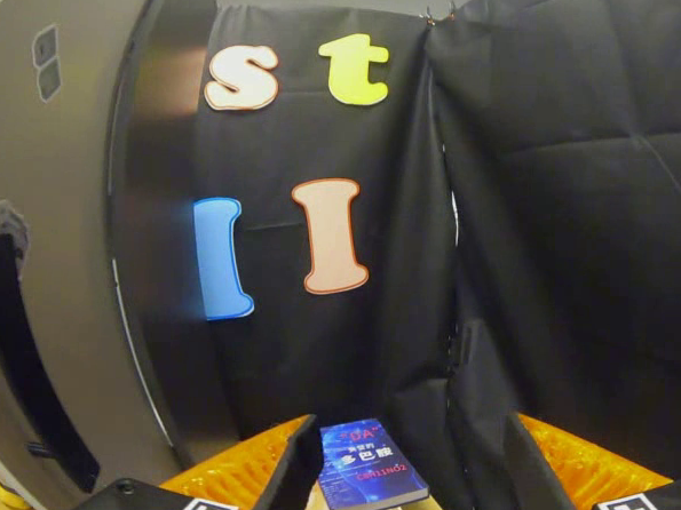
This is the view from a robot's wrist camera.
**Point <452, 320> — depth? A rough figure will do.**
From the viewpoint of this photo, point <452, 320> is 37 in away.

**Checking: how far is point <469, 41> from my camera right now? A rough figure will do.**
The depth of point <469, 41> is 30 in.

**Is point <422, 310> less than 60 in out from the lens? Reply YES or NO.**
YES.

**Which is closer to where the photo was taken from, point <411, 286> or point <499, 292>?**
Of point <411, 286> and point <499, 292>, the shallower in depth is point <499, 292>.

